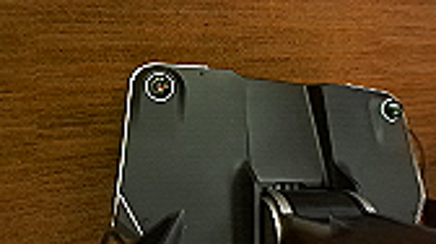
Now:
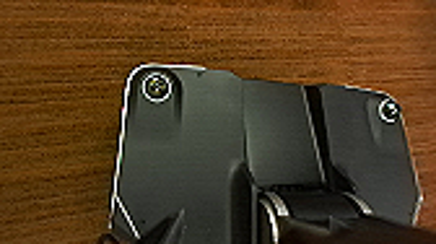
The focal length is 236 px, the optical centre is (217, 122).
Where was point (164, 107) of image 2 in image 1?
moved
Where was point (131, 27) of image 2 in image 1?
out of view
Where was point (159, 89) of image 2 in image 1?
moved
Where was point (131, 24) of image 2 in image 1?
out of view
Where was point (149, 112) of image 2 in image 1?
moved
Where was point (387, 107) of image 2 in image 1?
moved
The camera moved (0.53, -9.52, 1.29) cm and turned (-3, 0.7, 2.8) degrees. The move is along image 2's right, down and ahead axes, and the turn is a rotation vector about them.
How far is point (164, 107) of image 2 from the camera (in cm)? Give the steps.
In image 1: it moved, so can't triangulate
Depth ≈ 43.0 cm
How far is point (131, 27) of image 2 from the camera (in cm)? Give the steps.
In image 1: out of view, so can't triangulate
Depth ≈ 71.1 cm
